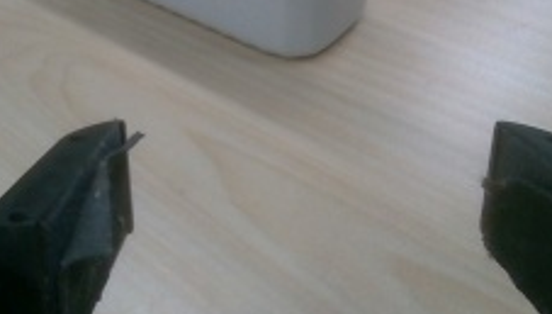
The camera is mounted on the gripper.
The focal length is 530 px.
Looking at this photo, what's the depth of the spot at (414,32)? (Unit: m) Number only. 0.252
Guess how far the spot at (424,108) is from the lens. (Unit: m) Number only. 0.215
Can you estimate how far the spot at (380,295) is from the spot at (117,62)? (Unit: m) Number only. 0.146
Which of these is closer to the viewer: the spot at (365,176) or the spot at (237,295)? spot at (237,295)
